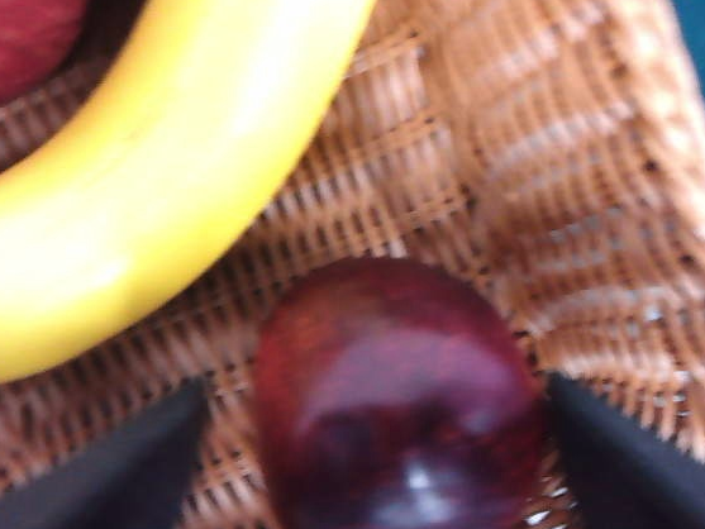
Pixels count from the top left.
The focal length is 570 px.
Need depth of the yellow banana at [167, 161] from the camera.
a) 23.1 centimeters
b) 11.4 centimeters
b
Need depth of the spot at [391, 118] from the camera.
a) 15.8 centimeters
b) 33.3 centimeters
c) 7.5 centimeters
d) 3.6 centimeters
a
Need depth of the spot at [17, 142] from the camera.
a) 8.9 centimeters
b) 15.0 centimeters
b
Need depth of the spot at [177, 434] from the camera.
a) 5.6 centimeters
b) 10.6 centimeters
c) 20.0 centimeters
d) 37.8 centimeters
b
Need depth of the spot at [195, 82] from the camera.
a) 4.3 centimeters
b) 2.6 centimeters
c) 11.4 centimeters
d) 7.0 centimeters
c
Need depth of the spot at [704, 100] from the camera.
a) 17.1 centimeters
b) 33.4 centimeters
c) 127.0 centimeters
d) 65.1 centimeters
a
